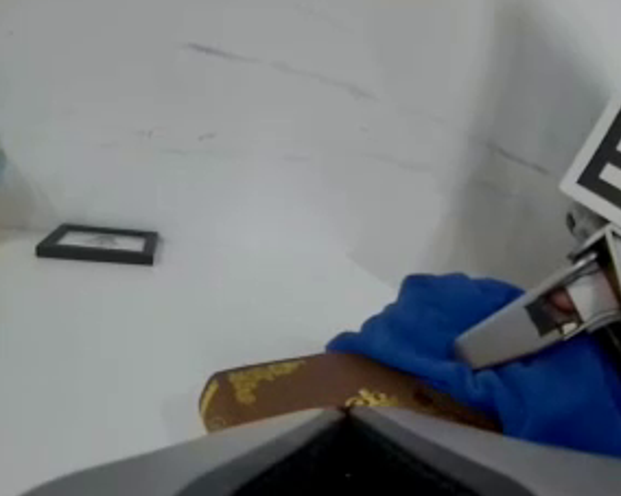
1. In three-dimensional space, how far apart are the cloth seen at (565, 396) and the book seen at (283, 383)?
about 15.5 cm
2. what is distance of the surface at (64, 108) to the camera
about 39.7 cm
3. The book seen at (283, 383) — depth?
about 17.9 cm
